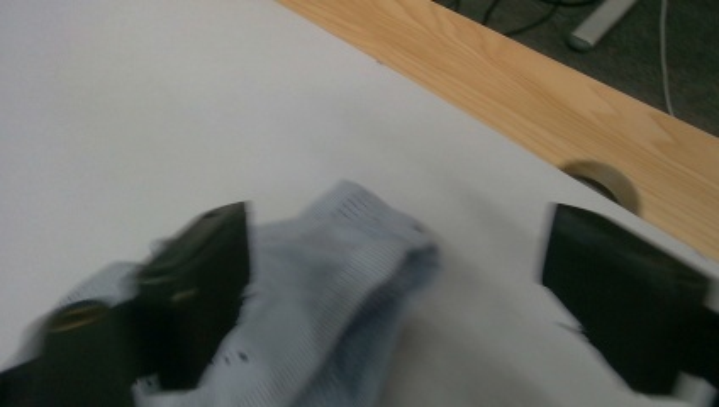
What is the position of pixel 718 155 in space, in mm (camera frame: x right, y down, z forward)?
(222, -30, 227)

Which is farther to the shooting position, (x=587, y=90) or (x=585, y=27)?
(x=585, y=27)

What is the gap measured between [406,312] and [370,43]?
0.21 m

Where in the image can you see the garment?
[331, 280]

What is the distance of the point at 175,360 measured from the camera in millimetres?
64

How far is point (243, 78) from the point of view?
0.817 feet

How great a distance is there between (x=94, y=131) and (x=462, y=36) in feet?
0.88

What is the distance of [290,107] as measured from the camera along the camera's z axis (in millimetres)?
235

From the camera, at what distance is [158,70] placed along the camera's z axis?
25.7 cm

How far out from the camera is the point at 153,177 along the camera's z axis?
215mm

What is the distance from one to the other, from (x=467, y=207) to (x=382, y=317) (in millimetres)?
76

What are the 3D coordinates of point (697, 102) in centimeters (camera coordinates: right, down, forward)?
(93.1, -27.6, 100.7)

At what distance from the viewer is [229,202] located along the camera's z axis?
20.4cm

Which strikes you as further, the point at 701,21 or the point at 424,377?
the point at 701,21

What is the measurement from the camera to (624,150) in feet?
0.76

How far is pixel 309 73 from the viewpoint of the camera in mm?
249

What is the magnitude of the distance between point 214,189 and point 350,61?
0.12 m

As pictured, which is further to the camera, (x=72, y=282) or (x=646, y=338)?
(x=72, y=282)
